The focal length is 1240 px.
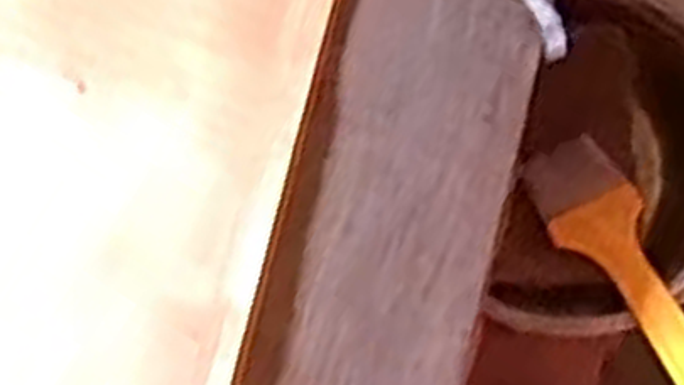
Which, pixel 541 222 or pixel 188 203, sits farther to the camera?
pixel 541 222

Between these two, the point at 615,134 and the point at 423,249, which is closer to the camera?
the point at 423,249

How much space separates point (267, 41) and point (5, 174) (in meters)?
0.132

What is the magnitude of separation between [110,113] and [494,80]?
0.583 ft

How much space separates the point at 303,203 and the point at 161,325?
0.276 feet

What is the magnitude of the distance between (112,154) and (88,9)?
7.1cm

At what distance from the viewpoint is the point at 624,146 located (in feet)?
2.158

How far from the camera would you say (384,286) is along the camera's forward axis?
1.812 ft

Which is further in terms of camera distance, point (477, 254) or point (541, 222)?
point (541, 222)

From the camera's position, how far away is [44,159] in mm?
536

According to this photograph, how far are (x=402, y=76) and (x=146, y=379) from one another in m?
0.180

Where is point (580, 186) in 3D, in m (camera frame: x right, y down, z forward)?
(0.119, -0.003, 0.638)

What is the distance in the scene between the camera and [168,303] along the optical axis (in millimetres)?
526

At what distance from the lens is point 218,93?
0.556 metres

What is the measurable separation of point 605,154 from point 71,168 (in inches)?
10.88

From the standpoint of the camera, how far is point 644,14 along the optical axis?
26.49 inches

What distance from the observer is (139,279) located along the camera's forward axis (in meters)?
0.526

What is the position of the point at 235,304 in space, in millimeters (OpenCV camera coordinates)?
(-46, 48, 531)

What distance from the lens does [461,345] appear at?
55.7 centimetres

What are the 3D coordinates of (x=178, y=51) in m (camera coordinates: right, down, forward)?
(-0.074, -0.064, 0.559)

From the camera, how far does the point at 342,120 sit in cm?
56.3
